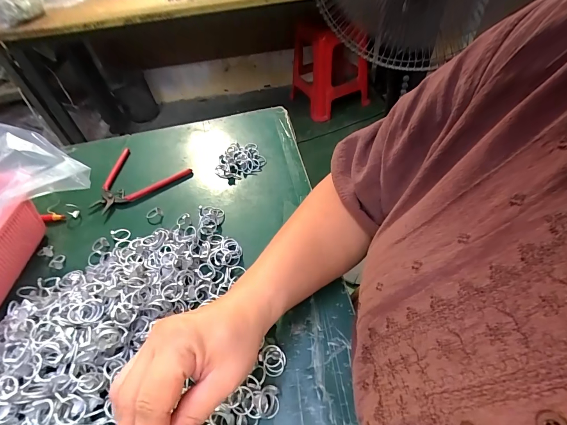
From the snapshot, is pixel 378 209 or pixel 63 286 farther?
pixel 63 286

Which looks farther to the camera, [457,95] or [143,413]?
[457,95]

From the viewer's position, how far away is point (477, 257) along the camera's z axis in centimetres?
17.7

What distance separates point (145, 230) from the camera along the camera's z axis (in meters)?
0.41

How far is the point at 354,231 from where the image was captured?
302 millimetres

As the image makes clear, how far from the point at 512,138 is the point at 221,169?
37.0 cm

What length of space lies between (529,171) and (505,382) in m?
0.11

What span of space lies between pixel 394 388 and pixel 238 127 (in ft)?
1.50

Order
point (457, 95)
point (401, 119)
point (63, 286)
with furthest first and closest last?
point (63, 286) > point (401, 119) > point (457, 95)

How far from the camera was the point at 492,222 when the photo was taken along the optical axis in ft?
0.57

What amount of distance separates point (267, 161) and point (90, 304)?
0.29 m

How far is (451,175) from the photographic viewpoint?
0.647 ft

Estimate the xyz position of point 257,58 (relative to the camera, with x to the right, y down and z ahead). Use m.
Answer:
(-0.158, -0.938, 1.847)

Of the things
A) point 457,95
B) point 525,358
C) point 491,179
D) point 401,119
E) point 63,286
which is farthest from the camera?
point 63,286

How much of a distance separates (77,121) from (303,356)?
1.75 metres

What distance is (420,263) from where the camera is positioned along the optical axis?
20.2 centimetres

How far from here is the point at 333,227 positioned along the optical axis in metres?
0.30

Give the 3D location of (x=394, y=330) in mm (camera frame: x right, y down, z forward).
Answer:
(77, 81, 210)

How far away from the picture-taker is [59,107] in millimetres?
1285

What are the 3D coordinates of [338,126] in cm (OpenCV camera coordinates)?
(33.8, -53.0, 187.2)

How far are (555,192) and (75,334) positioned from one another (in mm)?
376

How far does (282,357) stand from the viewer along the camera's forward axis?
0.918ft
